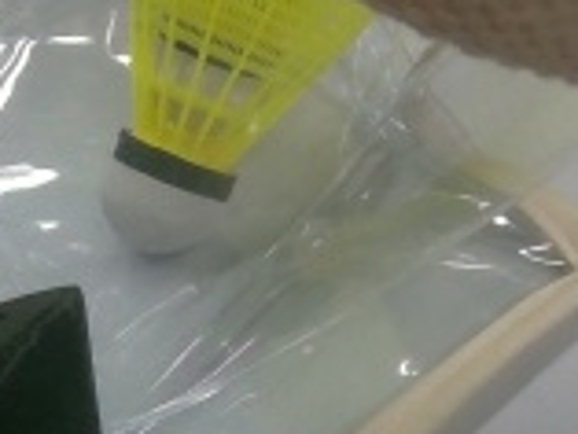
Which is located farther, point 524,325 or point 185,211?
point 185,211

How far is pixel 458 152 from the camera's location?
21.7 centimetres

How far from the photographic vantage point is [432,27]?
0.055 meters

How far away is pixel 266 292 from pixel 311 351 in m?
0.019

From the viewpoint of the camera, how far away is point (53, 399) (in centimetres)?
8.0

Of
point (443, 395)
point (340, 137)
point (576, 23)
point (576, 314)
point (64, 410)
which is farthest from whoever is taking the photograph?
point (340, 137)

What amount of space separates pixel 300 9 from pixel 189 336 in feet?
0.234

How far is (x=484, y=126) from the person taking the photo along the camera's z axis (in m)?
0.225

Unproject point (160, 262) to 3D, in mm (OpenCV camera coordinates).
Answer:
(-29, 11, 186)

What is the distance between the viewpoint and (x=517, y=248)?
18.6 centimetres

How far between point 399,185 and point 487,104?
50 mm

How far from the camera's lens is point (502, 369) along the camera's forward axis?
16.3 centimetres

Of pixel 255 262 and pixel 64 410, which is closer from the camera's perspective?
pixel 64 410

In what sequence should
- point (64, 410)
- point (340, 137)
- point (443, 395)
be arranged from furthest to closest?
point (340, 137) → point (443, 395) → point (64, 410)

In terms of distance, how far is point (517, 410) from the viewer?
155 mm

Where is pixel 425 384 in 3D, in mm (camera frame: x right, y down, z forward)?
(26, 32, 150)

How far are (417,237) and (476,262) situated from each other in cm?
1.5

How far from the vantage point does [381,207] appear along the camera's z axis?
0.640 feet

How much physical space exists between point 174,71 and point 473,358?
84 millimetres

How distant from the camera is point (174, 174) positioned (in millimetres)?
168

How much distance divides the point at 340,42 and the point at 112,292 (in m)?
0.073

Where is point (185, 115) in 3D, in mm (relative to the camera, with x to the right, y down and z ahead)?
(-20, -21, 168)

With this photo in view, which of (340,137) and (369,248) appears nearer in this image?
(369,248)
